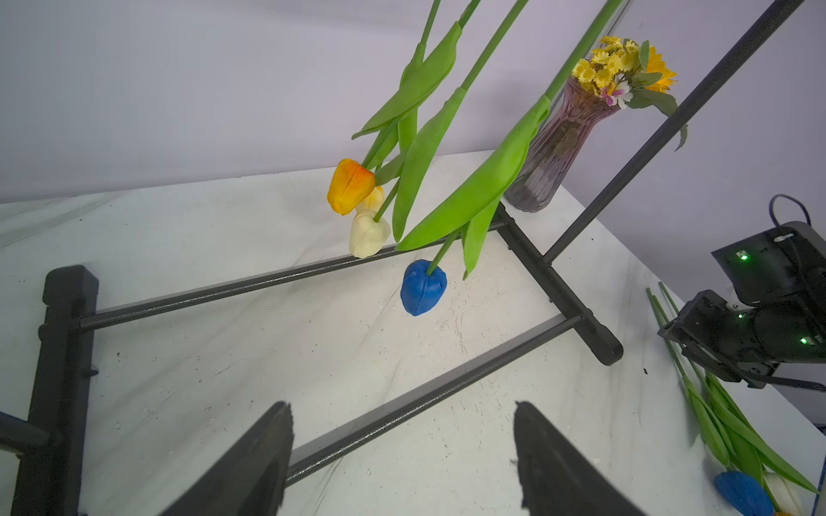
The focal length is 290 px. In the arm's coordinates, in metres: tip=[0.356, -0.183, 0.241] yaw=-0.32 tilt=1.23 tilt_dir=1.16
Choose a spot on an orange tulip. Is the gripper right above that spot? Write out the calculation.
Orange tulip: pixel (354, 179)
Where the gripper would land: (345, 495)
Error right in the picture ≈ -0.034 m (as if seen from straight overhead; perspective puts the point's pixel right of the landing spot)
Error up in the picture ≈ 0.165 m
Picture right, in the arm's axes = (cos(yaw), sin(yaw)) = (cos(-0.32), sin(-0.32)) = (0.949, -0.315)
Picture up, in the arm's axes = (-sin(yaw), cos(yaw)) = (0.315, 0.949)
Move = error right · picture right + error up · picture up = -0.034 · (0.949, -0.315) + 0.165 · (0.315, 0.949) = (0.020, 0.167) m
New position = tip + move = (0.356, -0.183) + (0.020, 0.167) = (0.376, -0.016) m
Length of the move = √(0.020² + 0.167²) = 0.168 m
Lined up (within 0.02 m)? 0.168 ≥ 0.02, so no
